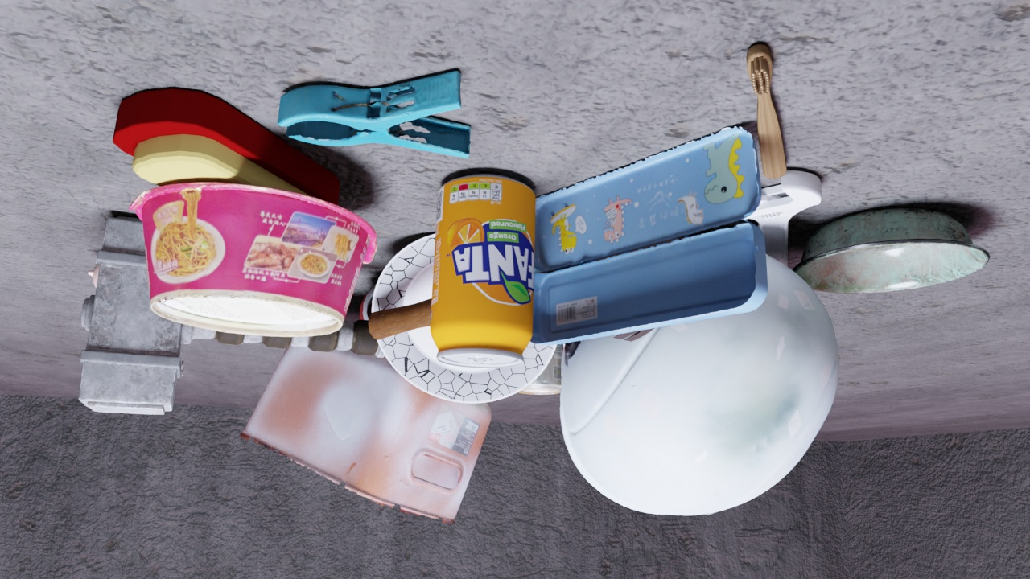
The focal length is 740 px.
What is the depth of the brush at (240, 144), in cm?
53.7
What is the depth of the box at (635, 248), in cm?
53.9
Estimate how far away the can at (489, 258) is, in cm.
58.0
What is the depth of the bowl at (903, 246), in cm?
65.9
